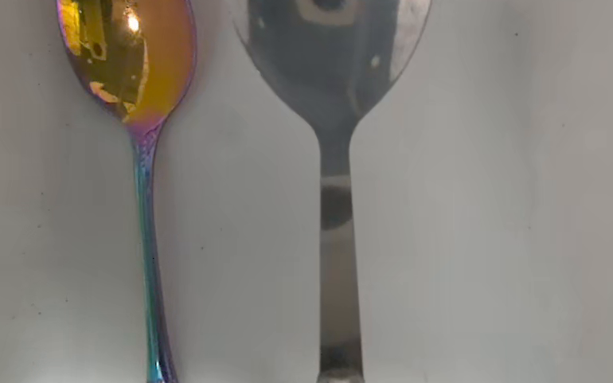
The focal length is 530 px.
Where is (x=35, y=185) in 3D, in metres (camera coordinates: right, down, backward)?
(-0.074, -0.002, -0.153)

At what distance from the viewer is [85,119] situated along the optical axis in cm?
14.9

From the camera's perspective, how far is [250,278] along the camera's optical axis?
147mm

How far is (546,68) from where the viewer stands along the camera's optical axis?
143 millimetres

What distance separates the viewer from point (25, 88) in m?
0.152

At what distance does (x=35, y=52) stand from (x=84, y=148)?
1.18 inches

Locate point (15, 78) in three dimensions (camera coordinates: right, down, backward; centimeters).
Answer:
(-8.1, -3.0, -15.2)

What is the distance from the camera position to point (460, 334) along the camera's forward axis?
0.472 feet

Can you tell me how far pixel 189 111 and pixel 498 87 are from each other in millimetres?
84

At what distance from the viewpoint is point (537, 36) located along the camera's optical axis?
0.142m

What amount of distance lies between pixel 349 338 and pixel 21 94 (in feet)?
0.374

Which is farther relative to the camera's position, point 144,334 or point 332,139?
point 144,334

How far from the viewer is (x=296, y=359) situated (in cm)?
14.7

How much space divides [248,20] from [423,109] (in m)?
0.065

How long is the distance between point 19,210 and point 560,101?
0.496 feet

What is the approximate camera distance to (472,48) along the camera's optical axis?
0.461ft

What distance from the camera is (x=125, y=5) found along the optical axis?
13.1 centimetres

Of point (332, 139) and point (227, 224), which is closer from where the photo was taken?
point (332, 139)

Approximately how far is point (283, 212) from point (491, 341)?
63 mm

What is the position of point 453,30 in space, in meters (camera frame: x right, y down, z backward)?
(0.040, -0.041, -0.141)
